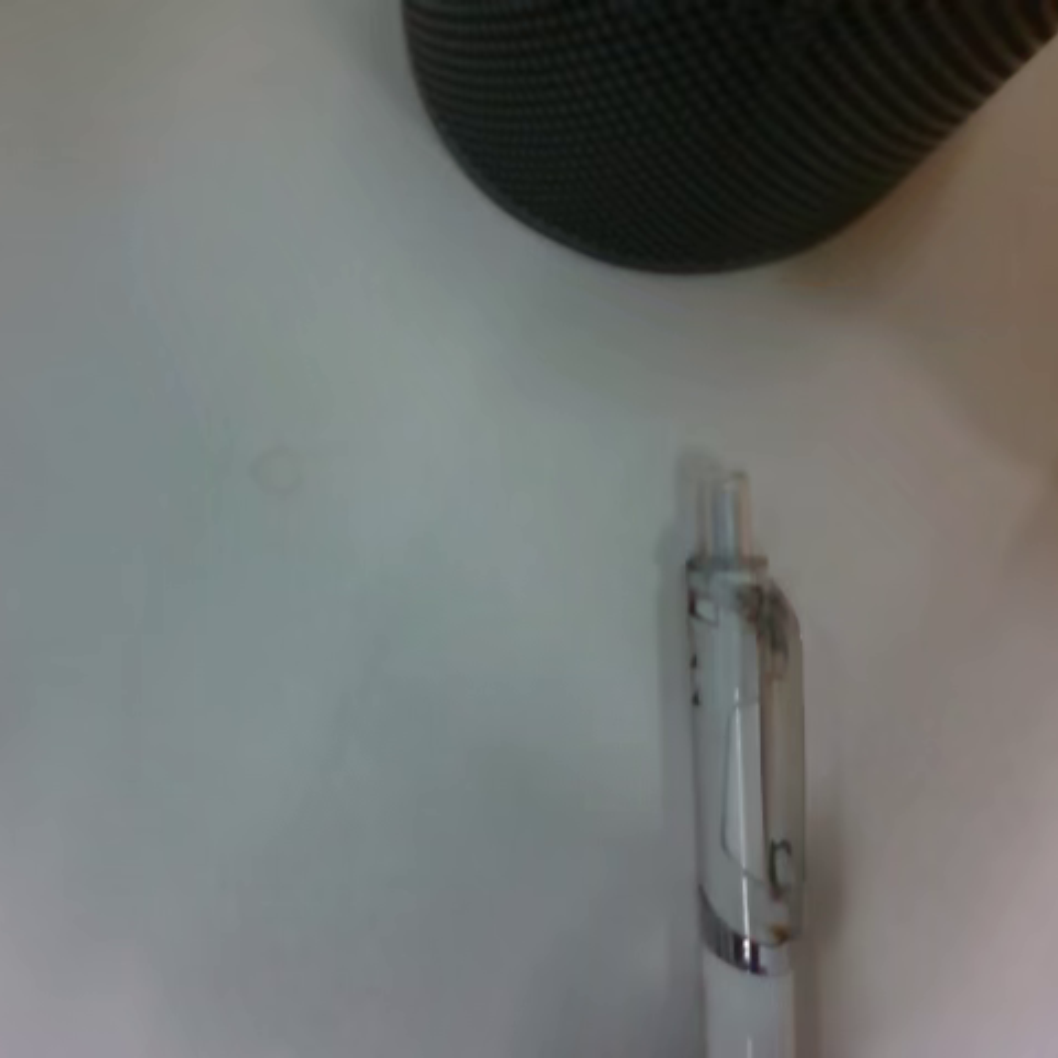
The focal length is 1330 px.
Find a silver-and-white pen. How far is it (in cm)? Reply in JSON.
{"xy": [739, 752], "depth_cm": 17.7}
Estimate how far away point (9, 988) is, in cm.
18.4
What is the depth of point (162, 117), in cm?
19.0
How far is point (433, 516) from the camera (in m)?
0.185
